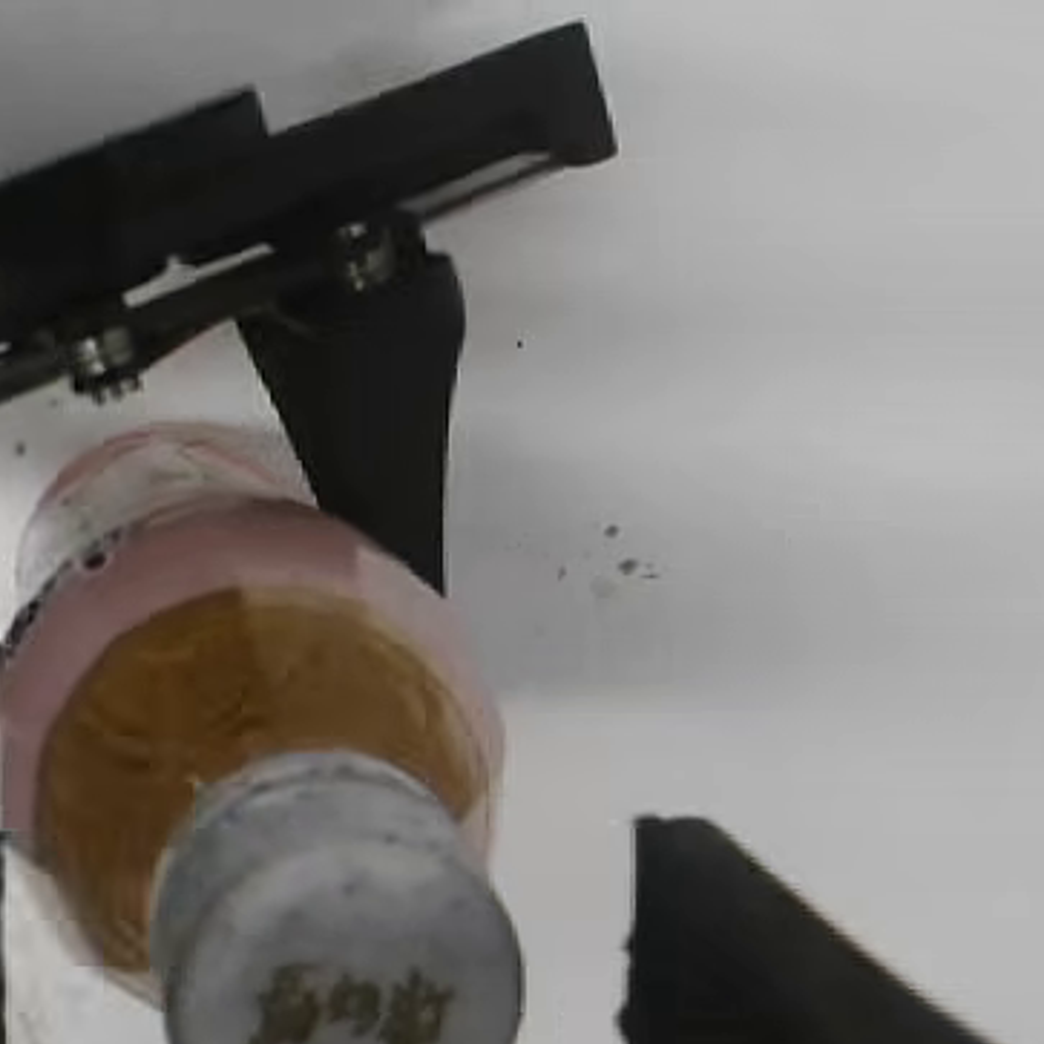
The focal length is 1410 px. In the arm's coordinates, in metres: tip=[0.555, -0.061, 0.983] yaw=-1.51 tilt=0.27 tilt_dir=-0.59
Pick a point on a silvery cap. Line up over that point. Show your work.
Silvery cap: pixel (340, 996)
Where the gripper would land: (327, 932)
Gap right in the image ≈ -0.001 m
Gap up in the image ≈ 0.000 m
Image right, in the arm's axes = (cos(yaw), sin(yaw)) = (cos(-1.51), sin(-1.51)) = (0.061, -0.998)
Image up, in the arm's axes = (-sin(yaw), cos(yaw)) = (0.998, 0.061)
Move = gap right × image right + gap up × image up = -0.001 × (0.061, -0.998) + 0.000 × (0.998, 0.061) = (0.000, 0.001) m
Target = tip + move = (0.555, -0.061) + (0.000, 0.001) = (0.555, -0.060) m
Length of the move = √(0.000² + 0.001²) = 0.001 m
Lined up already (within 0.02 m)? 0.001 < 0.02, so yes
